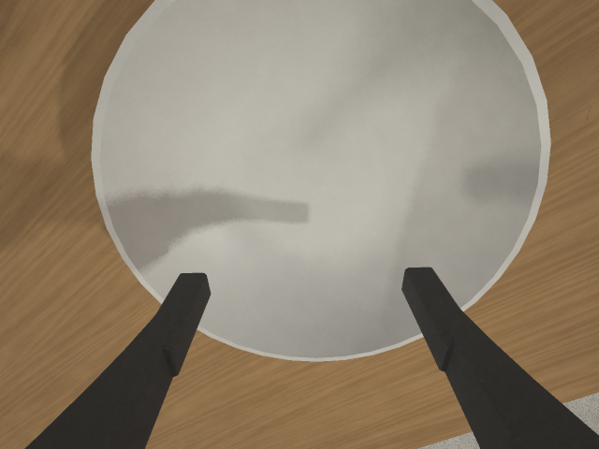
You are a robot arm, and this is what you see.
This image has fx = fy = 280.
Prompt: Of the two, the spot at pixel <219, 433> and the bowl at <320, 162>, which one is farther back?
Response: The spot at pixel <219, 433> is further.

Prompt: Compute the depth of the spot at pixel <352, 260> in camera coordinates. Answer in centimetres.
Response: Looks like 16.6 cm.

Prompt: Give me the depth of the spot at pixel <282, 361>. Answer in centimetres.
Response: Approximately 22.3 cm.

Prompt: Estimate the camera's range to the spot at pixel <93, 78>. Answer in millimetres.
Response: Maybe 129 mm.

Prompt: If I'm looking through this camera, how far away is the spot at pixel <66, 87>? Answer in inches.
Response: Roughly 5.2 in from the viewpoint.

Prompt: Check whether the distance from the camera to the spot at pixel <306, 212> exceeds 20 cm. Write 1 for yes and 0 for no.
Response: 0

